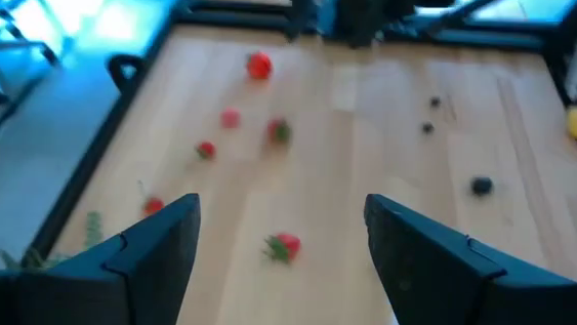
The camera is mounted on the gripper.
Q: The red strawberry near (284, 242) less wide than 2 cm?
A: Nope.
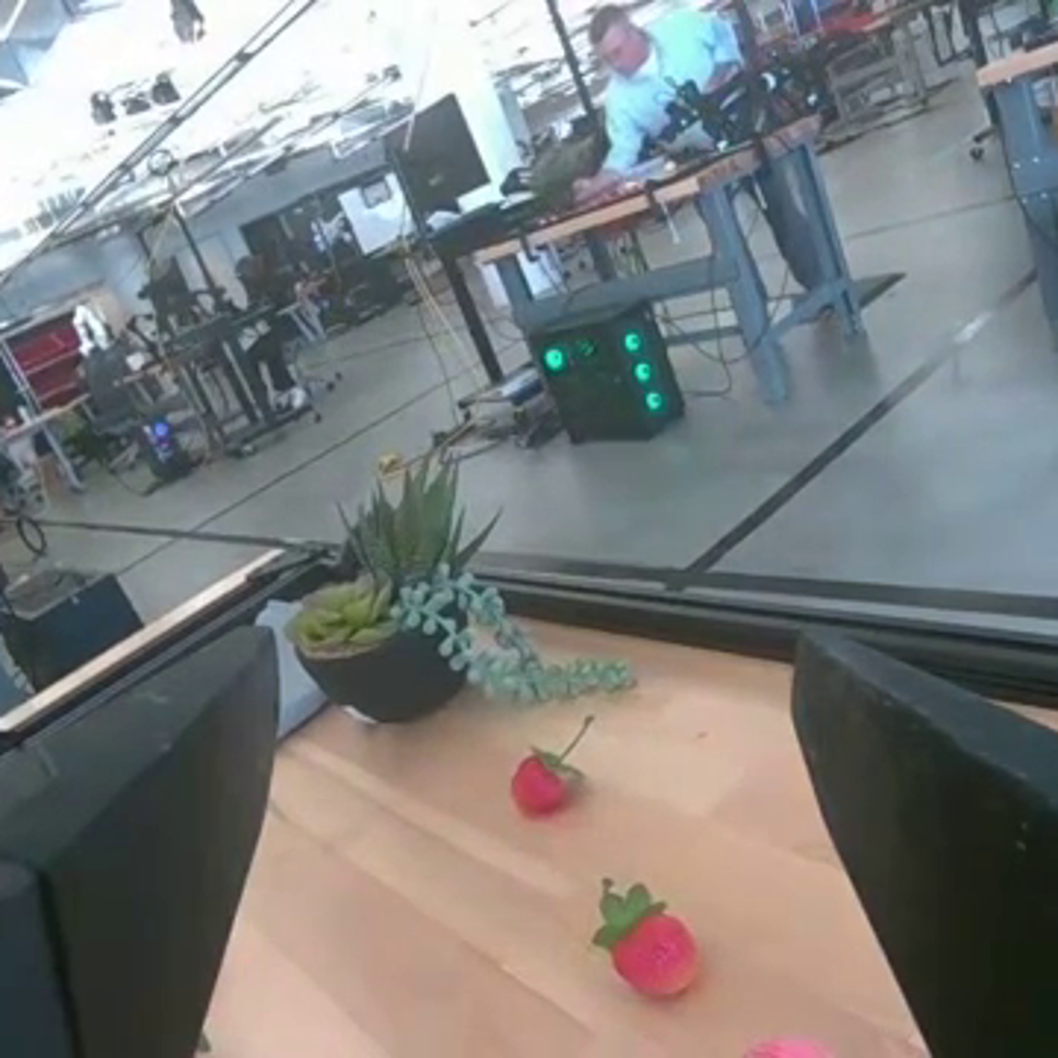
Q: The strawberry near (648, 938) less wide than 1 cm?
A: Nope.
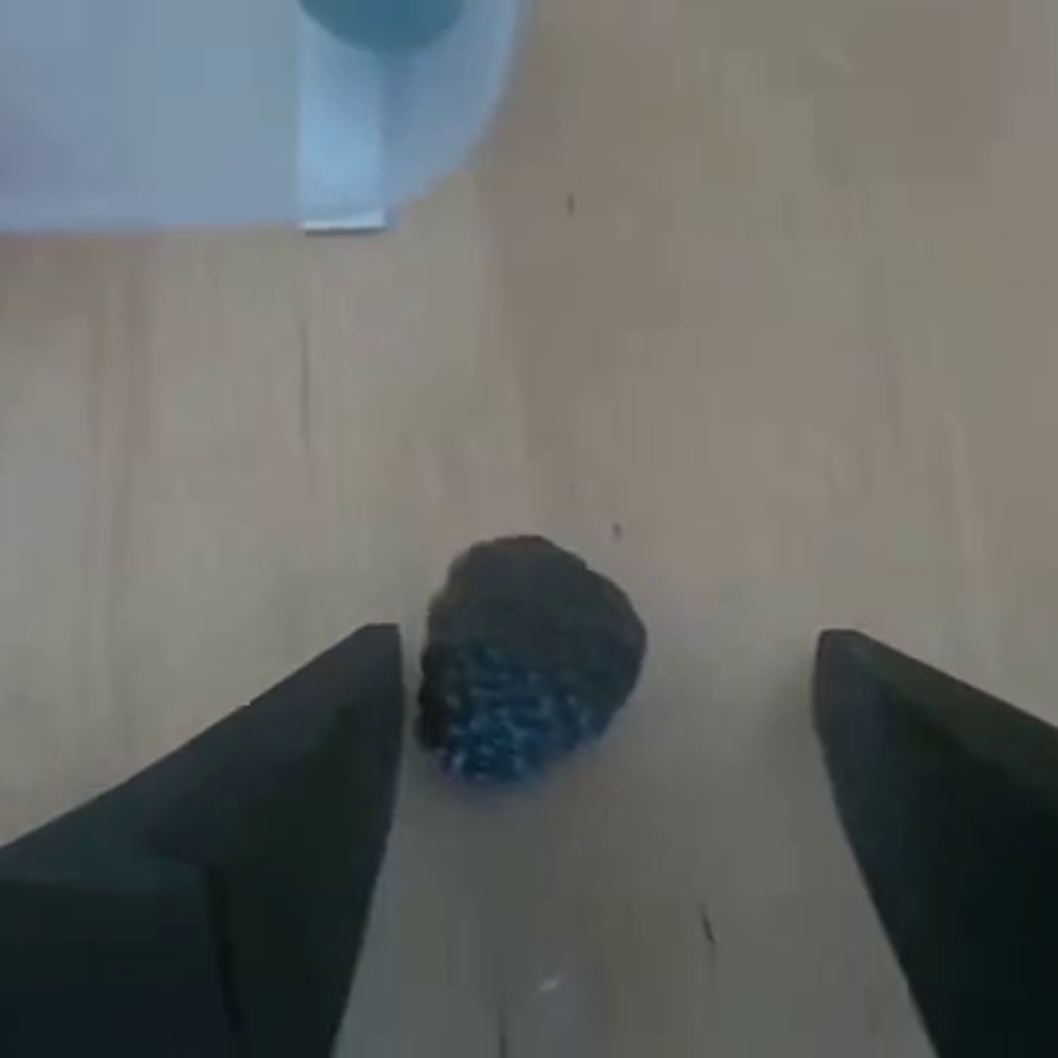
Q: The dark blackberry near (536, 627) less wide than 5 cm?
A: Yep.
